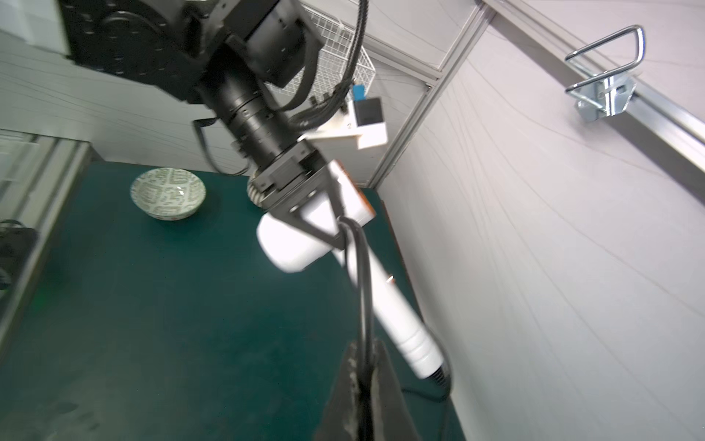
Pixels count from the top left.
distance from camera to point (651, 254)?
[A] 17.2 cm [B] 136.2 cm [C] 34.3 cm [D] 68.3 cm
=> [C] 34.3 cm
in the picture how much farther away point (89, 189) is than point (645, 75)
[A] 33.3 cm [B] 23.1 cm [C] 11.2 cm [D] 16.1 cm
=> [D] 16.1 cm
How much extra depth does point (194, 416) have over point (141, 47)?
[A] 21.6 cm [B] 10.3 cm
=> [A] 21.6 cm
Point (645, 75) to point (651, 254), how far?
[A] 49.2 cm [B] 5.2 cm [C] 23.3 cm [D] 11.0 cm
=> [C] 23.3 cm
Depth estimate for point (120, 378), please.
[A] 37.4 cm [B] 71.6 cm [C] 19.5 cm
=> [A] 37.4 cm
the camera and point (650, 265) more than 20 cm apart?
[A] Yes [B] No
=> [A] Yes
